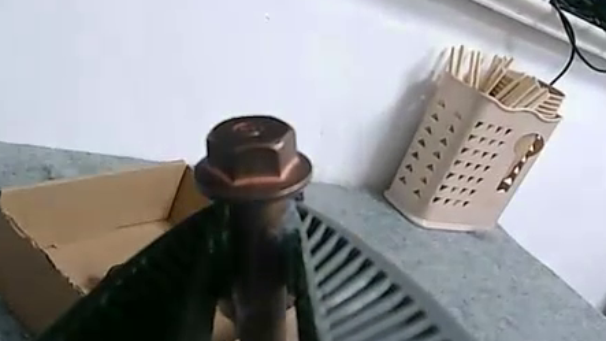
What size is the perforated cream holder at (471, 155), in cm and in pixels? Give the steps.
Real size ≈ 14.9 cm
Edges: (438, 228), (497, 103)
Size in pixels = √((497 - 438)² + (228 - 103)²) = 138 px
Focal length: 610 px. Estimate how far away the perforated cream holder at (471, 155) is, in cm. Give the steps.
Distance from the camera = focal length × real size / size in pixels = 610 × 14.9 / 138 = 65.9 cm
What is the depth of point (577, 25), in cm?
68.5
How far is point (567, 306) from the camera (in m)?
0.621
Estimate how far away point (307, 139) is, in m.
0.623
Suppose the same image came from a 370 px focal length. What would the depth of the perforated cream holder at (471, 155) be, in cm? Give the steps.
Distance from the camera = focal length × real size / size in pixels = 370 × 14.9 / 138 = 39.9 cm
